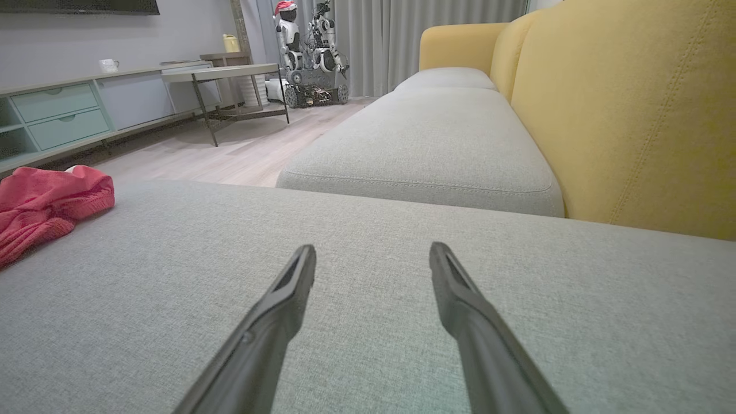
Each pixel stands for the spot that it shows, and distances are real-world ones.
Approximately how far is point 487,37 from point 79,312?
9.025 feet

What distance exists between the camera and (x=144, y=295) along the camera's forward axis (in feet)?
0.73

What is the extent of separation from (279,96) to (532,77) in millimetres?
2942

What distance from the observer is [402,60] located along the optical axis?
3240 mm

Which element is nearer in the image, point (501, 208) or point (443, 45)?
point (501, 208)

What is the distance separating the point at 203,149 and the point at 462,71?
1906 mm

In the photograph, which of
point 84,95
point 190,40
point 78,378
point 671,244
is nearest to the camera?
point 78,378

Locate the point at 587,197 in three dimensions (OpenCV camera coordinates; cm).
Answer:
(35.2, -5.3, 44.8)

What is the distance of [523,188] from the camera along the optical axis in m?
0.47

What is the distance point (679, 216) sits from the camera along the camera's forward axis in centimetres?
35.2

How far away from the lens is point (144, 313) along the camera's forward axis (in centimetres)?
20.6

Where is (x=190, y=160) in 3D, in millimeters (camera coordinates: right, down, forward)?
(-1087, -426, 1717)

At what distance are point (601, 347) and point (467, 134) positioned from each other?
0.54 metres

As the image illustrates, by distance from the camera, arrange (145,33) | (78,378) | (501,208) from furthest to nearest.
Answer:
(145,33) > (501,208) > (78,378)

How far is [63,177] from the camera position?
319mm

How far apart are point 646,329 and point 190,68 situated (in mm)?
2930

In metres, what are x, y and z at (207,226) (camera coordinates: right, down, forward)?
(-0.176, -0.004, 0.310)

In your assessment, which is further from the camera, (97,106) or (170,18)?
(170,18)

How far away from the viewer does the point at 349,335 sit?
0.590ft

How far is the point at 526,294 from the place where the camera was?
203mm

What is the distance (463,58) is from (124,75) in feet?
8.13

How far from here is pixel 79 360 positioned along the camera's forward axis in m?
0.18

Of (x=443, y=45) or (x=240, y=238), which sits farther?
(x=443, y=45)
